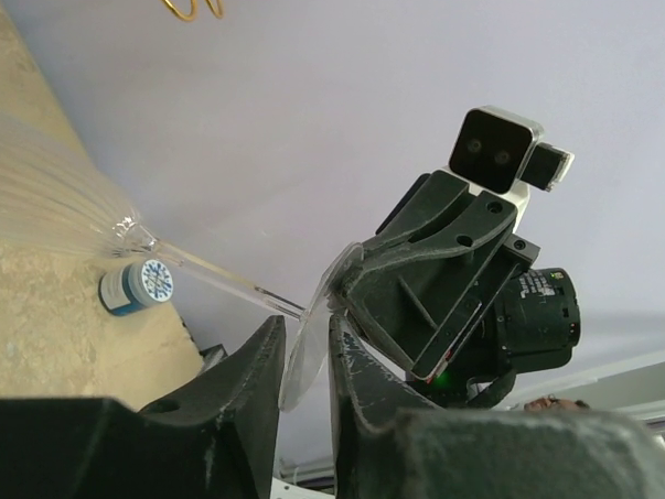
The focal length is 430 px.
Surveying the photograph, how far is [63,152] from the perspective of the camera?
57.3 centimetres

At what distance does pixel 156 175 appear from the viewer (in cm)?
64.8

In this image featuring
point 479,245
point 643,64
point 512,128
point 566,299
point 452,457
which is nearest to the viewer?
point 452,457

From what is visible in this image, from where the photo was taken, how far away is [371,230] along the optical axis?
2.188 feet

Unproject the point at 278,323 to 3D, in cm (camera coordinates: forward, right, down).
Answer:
(13.2, -1.7, 2.3)

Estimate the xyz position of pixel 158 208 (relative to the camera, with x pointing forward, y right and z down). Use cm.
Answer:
(67.1, -27.4, -6.4)

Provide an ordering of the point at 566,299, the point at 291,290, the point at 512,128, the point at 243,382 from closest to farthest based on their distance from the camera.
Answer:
1. the point at 243,382
2. the point at 512,128
3. the point at 566,299
4. the point at 291,290

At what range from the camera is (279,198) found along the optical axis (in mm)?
648

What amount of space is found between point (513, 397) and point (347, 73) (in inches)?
25.91

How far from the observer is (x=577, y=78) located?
0.562 m

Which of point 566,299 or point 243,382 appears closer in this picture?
point 243,382

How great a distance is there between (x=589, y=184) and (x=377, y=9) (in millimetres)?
390

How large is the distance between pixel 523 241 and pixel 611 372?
72.8 centimetres

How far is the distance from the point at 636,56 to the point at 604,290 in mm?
357

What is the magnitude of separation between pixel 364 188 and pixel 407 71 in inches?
6.72

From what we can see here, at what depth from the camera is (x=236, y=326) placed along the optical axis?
0.749m

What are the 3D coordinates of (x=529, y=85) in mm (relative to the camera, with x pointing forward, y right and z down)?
(569, 263, -219)

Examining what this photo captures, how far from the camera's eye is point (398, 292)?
18.7 centimetres

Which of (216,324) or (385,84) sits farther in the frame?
(216,324)

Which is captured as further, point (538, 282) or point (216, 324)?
point (216, 324)

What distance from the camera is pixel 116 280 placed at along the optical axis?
550 mm

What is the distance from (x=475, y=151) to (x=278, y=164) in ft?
1.334

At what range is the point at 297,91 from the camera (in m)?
0.584
